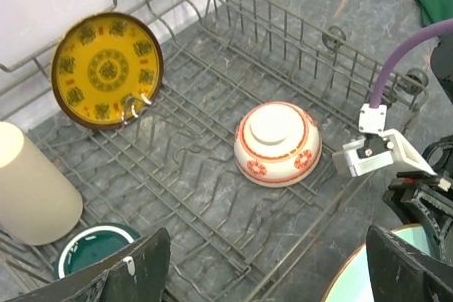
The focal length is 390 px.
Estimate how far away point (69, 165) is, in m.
0.52
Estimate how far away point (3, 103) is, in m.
0.51
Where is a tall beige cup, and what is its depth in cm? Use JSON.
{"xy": [31, 198], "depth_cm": 39.2}
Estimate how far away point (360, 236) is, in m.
0.46
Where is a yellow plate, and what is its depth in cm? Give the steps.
Pixel: (107, 61)
Edge pixels: (66, 113), (145, 25)
Span in pixels = √((145 − 66)² + (113 − 25)²) = 118 px
True span ≈ 14.9 cm
Distance = focal length × true span / span in pixels = 390 × 14.9 / 118 = 49.2 cm
